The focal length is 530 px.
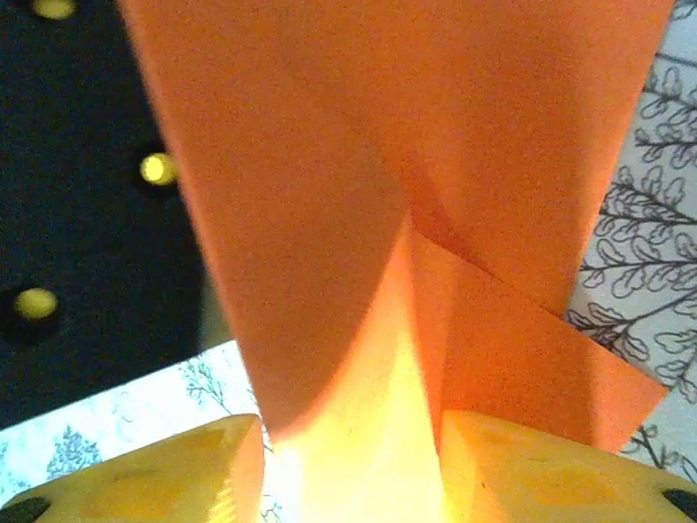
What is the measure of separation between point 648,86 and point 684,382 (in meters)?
0.045

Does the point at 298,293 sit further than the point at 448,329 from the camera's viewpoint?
No

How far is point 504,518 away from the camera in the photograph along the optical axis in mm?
61

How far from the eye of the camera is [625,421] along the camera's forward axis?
8.2cm

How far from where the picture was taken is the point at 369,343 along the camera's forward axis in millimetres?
81

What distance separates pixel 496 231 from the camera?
85 millimetres

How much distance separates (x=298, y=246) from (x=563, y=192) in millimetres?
46

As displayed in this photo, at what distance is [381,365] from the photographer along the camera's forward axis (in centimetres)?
8.4

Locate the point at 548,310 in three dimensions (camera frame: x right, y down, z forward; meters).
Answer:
(0.033, 0.008, 0.087)

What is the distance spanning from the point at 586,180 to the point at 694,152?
0.049ft

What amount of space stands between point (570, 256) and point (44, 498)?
8.2 centimetres

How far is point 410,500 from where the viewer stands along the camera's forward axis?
96 millimetres

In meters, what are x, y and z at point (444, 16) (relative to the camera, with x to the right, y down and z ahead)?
(0.014, -0.036, 0.076)

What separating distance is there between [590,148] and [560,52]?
0.60 inches

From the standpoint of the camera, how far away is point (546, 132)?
0.081 meters

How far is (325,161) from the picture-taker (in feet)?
0.211

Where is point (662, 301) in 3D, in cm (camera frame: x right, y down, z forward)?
(4.7, 0.6, 7.9)

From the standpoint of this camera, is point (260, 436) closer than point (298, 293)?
No

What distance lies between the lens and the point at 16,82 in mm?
41

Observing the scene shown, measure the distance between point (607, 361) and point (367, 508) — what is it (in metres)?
0.050
